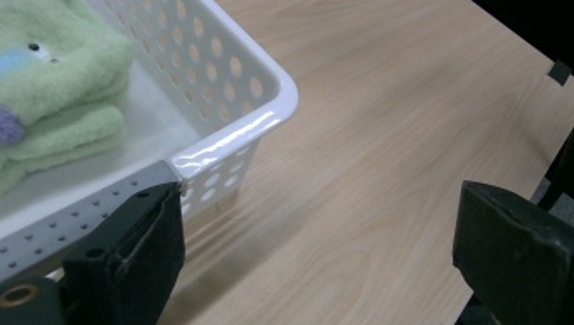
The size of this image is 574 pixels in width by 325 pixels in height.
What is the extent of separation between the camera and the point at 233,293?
0.180m

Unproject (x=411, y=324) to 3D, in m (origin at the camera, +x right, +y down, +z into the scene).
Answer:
(0.069, 0.089, 0.197)

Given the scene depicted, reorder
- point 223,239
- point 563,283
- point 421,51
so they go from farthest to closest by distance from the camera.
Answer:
1. point 421,51
2. point 223,239
3. point 563,283

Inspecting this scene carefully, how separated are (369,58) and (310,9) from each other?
2.96 inches

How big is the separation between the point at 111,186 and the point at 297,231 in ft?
0.411

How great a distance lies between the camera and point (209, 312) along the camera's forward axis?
0.172m

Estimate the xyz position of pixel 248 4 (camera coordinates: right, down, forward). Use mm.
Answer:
(-34, -139, 325)

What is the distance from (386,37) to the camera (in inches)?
14.09

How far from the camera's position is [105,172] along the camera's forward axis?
0.198m

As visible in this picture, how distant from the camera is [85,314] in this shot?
0.063 m

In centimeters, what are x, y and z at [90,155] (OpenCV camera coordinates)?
(-10.7, -0.4, 20.0)

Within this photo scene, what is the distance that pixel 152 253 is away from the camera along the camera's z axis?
0.078m

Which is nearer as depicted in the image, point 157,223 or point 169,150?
point 157,223

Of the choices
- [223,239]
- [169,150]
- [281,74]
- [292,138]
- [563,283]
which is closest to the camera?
[563,283]

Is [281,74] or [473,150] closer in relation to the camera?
[281,74]

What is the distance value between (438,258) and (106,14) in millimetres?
271

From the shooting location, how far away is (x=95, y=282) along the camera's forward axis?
61 millimetres

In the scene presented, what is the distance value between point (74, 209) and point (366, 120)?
221 millimetres

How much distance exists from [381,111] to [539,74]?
239 mm

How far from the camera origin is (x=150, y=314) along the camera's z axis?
0.249 feet

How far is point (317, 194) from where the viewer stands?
229 millimetres

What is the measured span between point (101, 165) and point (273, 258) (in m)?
0.106

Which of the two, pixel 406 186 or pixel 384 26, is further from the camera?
pixel 384 26
